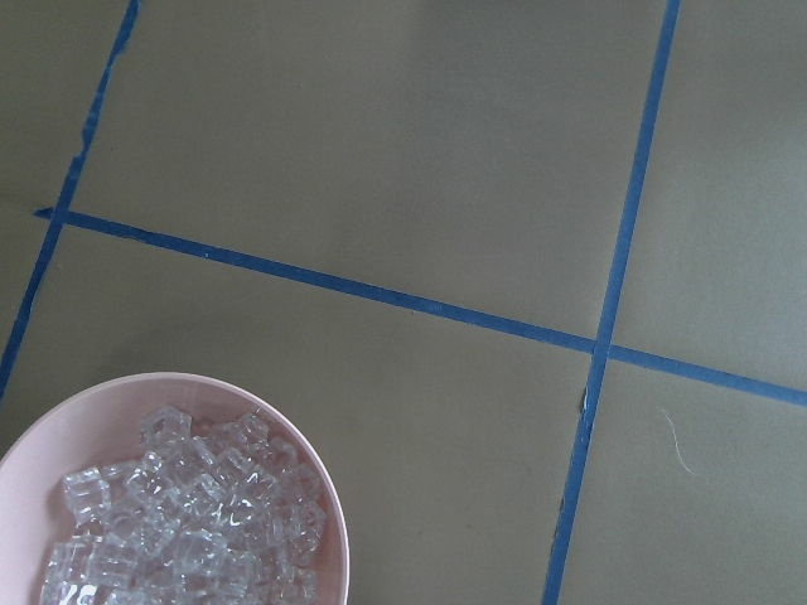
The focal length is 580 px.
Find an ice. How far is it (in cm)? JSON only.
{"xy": [88, 501], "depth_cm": 35.3}
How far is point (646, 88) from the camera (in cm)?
43.7
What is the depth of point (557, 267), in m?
0.417
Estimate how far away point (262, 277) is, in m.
0.417
